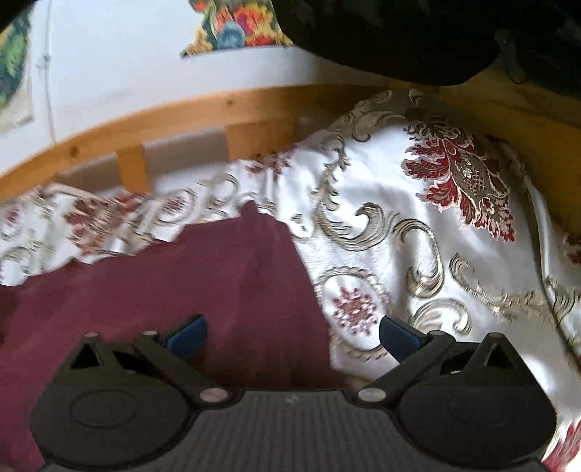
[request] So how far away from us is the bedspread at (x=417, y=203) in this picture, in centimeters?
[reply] I'd estimate 22.1 cm.
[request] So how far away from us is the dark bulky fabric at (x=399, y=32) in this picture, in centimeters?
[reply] I'd estimate 15.7 cm.
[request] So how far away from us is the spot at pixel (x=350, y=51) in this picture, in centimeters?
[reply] I'd estimate 19.4 cm.
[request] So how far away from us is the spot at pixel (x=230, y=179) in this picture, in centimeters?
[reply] I'd estimate 36.9 cm.
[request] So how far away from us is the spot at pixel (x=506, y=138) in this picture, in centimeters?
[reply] I'd estimate 26.6 cm.
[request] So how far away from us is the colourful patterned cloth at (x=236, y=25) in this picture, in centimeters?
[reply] I'd estimate 34.7 cm.
